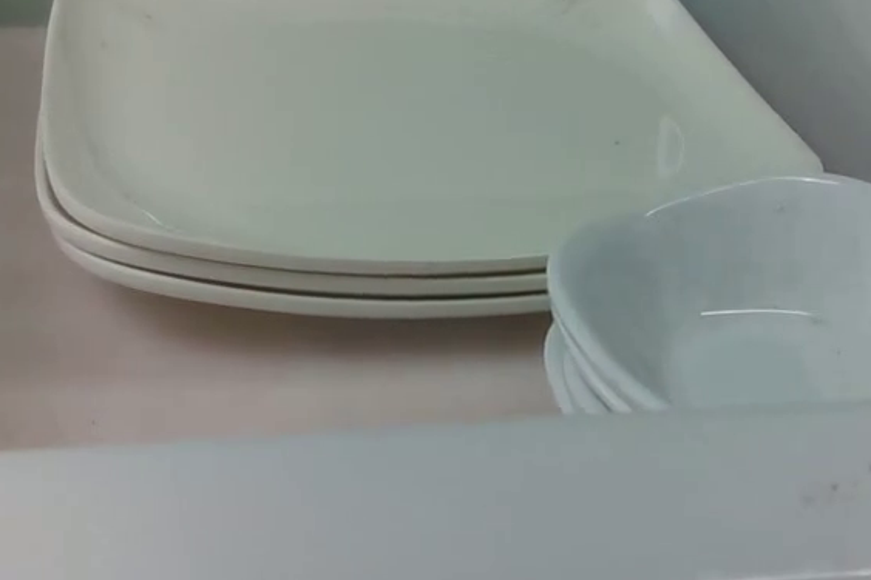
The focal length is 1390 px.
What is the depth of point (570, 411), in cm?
32.2
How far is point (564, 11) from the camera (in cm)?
56.4
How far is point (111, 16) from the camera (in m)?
0.507
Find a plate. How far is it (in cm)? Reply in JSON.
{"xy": [329, 113], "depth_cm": 49.1}
